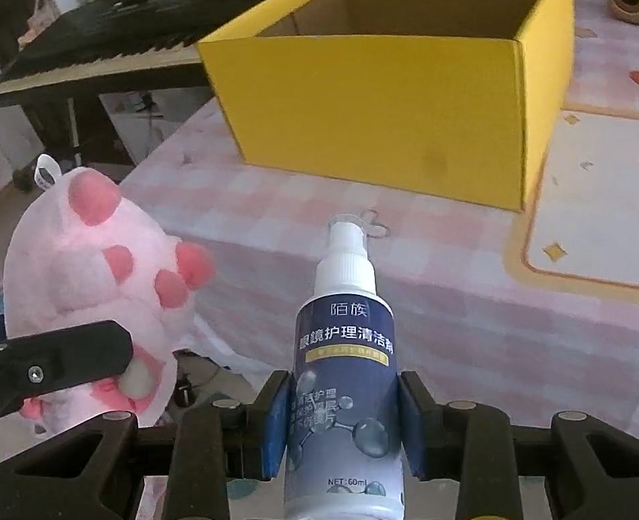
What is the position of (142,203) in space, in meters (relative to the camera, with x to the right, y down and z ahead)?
(-0.158, -0.050, 0.428)

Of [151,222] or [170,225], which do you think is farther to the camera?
[170,225]

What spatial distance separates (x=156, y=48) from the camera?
2.434 feet

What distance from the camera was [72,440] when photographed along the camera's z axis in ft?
0.256

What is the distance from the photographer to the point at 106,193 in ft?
0.566

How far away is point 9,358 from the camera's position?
11.9cm

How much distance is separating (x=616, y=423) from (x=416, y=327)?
6.11 inches

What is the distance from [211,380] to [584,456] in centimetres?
121.3

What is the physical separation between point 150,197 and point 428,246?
0.842 feet

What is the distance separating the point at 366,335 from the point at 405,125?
0.665 ft

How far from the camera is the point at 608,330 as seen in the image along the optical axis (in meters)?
0.237

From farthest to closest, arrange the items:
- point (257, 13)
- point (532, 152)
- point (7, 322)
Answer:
point (257, 13) > point (532, 152) > point (7, 322)

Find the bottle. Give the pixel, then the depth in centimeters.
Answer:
(347, 375), 12.4 centimeters

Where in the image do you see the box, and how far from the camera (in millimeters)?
(407,64), 269 millimeters

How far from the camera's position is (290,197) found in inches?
14.76

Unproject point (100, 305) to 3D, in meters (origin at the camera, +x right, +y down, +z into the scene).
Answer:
(-0.076, 0.016, 0.164)

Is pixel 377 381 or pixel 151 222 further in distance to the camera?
pixel 151 222

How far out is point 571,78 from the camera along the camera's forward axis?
0.406m

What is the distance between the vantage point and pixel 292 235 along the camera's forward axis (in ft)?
1.130
